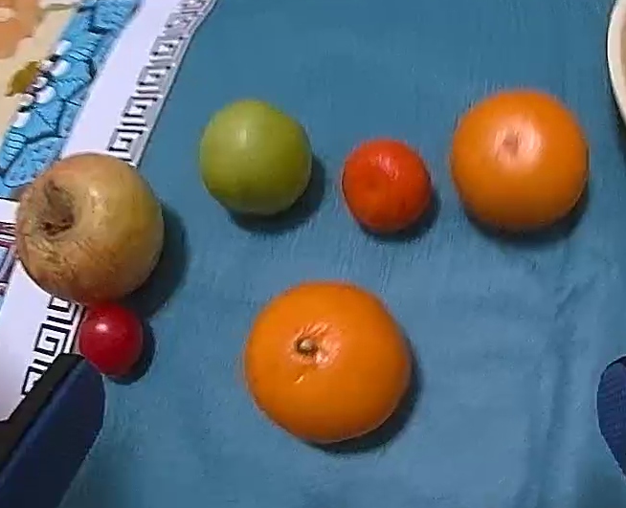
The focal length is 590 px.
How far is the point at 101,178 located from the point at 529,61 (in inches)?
8.65

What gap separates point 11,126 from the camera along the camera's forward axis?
14.59 inches

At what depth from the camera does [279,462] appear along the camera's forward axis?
0.23m

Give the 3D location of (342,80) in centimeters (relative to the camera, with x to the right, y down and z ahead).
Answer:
(1.5, -9.3, 30.8)

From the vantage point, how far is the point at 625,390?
9.4cm

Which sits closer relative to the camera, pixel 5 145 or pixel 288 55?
pixel 288 55

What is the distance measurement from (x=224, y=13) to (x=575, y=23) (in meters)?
0.22

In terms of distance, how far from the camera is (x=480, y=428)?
216mm

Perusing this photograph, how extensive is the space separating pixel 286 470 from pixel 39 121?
282mm

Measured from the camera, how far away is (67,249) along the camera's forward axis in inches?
9.49

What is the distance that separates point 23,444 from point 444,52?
0.930 ft

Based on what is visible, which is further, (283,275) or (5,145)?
(5,145)

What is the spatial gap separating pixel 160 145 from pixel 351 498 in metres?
0.21

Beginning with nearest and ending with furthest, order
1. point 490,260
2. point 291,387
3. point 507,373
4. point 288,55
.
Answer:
point 291,387 → point 507,373 → point 490,260 → point 288,55

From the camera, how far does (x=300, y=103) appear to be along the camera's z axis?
0.31 metres

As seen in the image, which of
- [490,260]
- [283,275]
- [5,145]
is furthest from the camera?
[5,145]

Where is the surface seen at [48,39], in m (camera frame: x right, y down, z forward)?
(-0.384, -0.297, 0.740)

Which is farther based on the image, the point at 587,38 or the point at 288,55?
the point at 288,55

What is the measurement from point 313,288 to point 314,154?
9.8 centimetres

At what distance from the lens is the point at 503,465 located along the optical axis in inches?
8.15

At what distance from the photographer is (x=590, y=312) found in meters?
0.22

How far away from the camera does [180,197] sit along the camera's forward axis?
30.3 cm

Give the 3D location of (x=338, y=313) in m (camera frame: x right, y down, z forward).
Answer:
(0.009, 0.021, 0.203)
